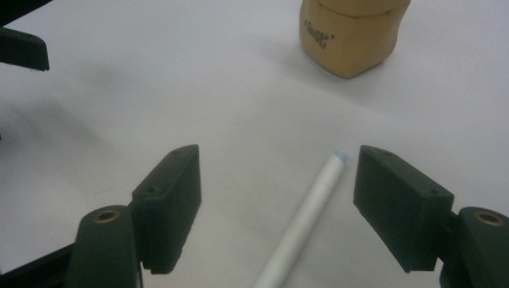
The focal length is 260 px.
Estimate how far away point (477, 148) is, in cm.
17.8
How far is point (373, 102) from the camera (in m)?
0.210
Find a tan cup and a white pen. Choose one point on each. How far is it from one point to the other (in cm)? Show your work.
Tan cup: at (348, 27), depth ≈ 18.6 cm
White pen: at (307, 216), depth ≈ 16.2 cm
Gap in the image plane ≈ 13.4 cm
Depth gap = 18.6 − 16.2 = 2.4 cm
Total distance = √(gap in the image plane² + depth gap²) = √(13.4² + 2.4²) = 13.6 cm
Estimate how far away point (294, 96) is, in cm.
22.3
